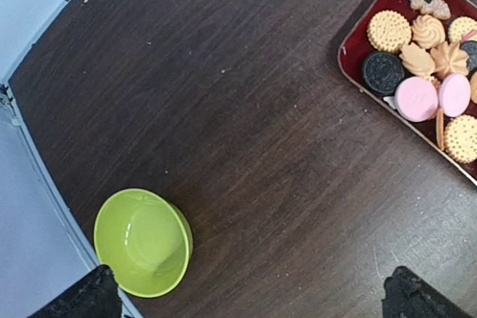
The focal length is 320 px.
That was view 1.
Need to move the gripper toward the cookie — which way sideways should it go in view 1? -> Right.
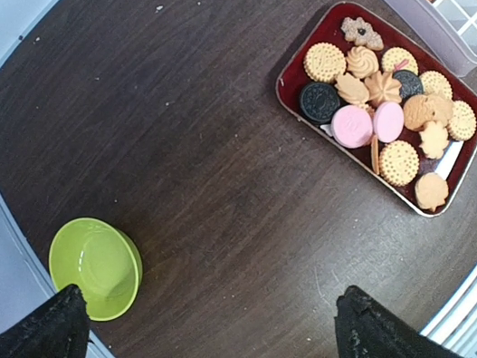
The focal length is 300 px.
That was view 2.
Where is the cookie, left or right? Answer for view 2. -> Right.
